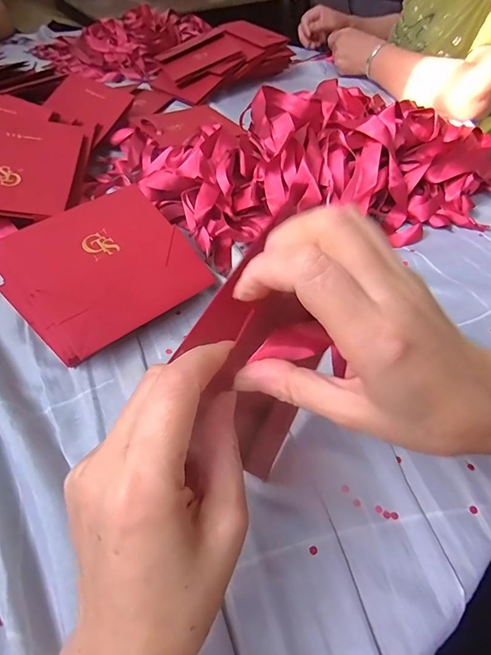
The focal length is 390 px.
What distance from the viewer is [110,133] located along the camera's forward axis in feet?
1.910

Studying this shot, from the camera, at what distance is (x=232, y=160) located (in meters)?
0.425

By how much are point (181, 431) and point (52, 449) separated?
20.4 centimetres

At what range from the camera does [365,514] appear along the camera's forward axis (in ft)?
0.874

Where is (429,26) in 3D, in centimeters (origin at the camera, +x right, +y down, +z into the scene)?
(37.9, -61.7, 77.6)

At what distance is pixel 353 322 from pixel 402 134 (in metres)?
0.417

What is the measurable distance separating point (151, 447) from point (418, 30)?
98.8cm

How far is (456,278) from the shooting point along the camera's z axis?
16.03 inches

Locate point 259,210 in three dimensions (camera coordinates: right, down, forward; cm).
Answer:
(1.6, -13.3, 44.2)

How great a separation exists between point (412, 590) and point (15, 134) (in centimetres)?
62.2

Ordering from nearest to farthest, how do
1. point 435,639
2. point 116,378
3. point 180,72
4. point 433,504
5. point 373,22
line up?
point 435,639
point 433,504
point 116,378
point 180,72
point 373,22

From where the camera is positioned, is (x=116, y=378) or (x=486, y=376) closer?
(x=486, y=376)

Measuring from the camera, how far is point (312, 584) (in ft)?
0.798

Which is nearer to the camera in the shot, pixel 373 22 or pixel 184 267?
pixel 184 267

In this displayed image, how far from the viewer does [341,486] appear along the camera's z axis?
0.908 feet

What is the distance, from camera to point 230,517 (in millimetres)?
154

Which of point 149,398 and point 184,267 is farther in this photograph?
point 184,267

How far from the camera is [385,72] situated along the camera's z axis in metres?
0.689

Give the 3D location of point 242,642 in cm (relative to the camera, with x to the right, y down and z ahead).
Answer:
(-0.2, 18.1, 22.7)

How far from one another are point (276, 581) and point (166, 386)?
0.174 m

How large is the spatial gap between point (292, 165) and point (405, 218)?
0.154m

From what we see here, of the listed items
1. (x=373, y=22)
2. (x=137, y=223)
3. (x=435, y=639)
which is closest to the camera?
(x=435, y=639)

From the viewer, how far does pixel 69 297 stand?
1.101ft
